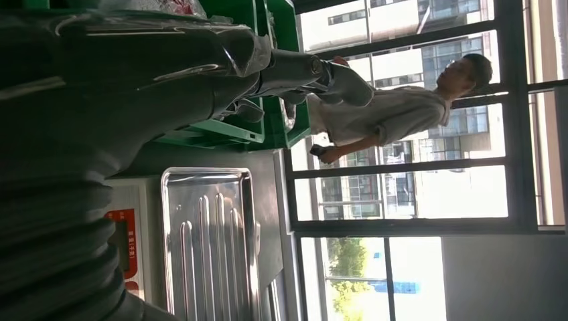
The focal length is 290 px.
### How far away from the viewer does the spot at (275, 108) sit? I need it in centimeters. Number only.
54.9

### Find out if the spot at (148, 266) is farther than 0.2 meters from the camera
yes

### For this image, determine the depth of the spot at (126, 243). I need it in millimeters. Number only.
260

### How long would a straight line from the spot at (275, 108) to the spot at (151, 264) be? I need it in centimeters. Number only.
35.7

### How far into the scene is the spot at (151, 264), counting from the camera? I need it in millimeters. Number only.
275

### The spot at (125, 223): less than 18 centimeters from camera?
no

